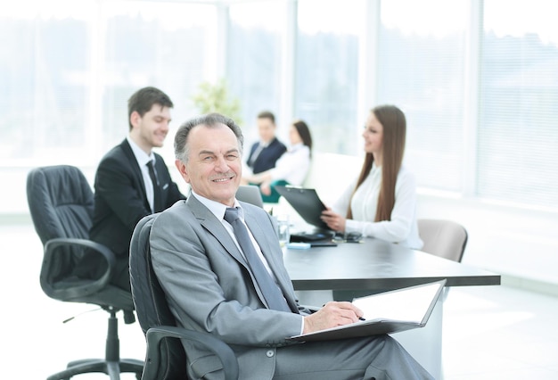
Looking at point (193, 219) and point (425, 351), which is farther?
point (425, 351)

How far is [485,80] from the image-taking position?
7.71 meters

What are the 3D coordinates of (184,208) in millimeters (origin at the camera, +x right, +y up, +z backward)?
(-313, -61, -2730)

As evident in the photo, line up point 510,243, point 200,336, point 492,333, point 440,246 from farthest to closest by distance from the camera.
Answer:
point 510,243 → point 492,333 → point 440,246 → point 200,336

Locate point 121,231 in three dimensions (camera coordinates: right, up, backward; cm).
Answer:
(-81, -21, -423)

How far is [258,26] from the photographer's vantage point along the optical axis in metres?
11.5

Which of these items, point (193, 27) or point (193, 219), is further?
point (193, 27)

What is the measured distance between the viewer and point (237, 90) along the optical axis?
11.8m

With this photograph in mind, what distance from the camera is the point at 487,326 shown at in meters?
5.84

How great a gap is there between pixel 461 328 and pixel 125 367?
2528 millimetres

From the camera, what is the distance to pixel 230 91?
38.8ft

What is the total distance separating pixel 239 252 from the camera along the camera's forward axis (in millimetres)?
2703

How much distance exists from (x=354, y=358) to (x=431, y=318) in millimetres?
955

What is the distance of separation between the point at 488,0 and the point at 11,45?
630 cm

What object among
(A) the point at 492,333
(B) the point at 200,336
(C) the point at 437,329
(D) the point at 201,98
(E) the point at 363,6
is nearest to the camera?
(B) the point at 200,336

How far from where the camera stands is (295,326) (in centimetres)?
256

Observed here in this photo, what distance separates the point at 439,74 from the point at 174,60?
4.76 m

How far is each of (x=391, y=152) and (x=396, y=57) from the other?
4.38 meters

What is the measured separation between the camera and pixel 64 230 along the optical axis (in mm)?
4273

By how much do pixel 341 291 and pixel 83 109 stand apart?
328 inches

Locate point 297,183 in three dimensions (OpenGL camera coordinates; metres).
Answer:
(0.21, 0.08, -9.25)

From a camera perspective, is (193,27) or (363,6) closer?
(363,6)

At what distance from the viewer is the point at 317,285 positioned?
3.22 metres
